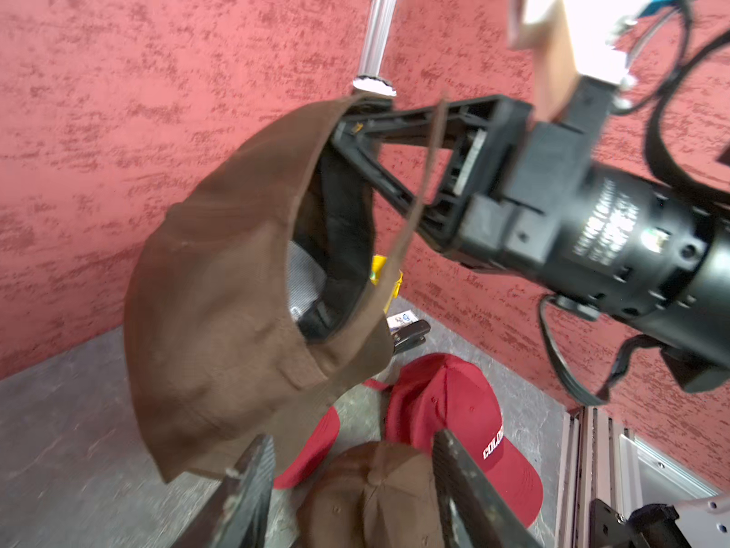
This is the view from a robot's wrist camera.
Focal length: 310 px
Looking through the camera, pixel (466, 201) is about 0.14 m away.
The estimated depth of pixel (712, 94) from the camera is 0.45 m.
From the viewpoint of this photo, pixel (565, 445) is 0.58 m away.
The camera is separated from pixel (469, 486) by 0.07 m.
